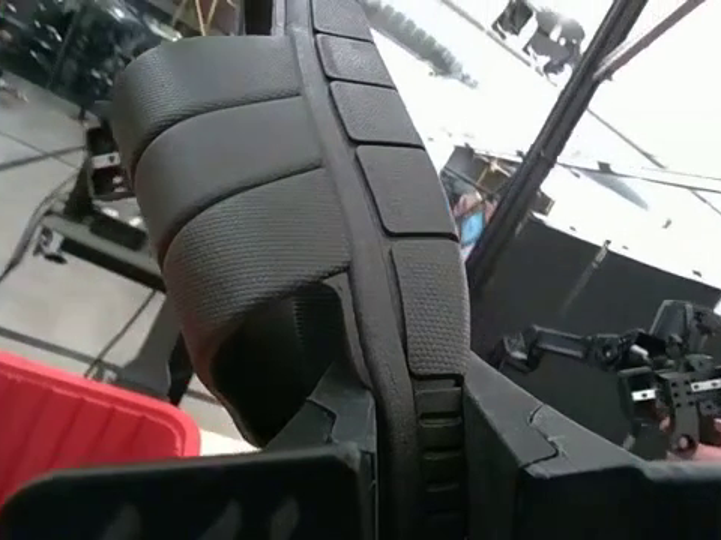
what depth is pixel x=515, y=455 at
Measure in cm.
I'd estimate 6.0 centimetres.
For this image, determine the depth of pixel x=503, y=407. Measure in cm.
About 7.3 centimetres.
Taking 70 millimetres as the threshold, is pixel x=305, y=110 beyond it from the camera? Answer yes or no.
Yes
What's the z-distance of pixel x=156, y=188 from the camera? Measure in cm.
I'd estimate 9.8 centimetres.
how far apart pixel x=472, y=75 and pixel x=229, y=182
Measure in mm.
Roughly 4679 millimetres in a straight line.
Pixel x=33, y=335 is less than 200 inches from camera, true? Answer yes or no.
Yes
